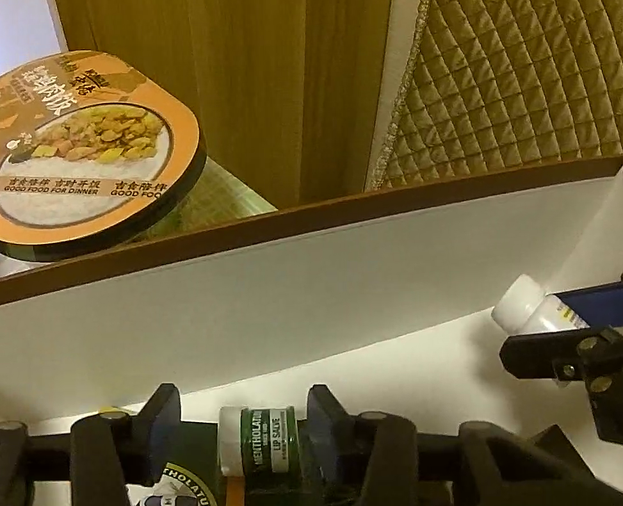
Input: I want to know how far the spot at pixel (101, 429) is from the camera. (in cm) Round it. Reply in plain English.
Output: The spot at pixel (101, 429) sits 9 centimeters from the camera.
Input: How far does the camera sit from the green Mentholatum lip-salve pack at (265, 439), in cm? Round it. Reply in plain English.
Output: Along the camera's viewing axis, the green Mentholatum lip-salve pack at (265, 439) is 19 centimeters out.
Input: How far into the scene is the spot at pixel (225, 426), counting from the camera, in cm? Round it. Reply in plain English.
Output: The range from the camera to the spot at pixel (225, 426) is 19 centimeters.
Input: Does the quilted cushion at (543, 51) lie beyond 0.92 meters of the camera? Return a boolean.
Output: False
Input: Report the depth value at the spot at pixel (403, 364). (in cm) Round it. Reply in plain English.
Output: The distance from the camera to the spot at pixel (403, 364) is 25 centimeters.
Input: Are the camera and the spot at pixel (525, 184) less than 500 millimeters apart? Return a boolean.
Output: True
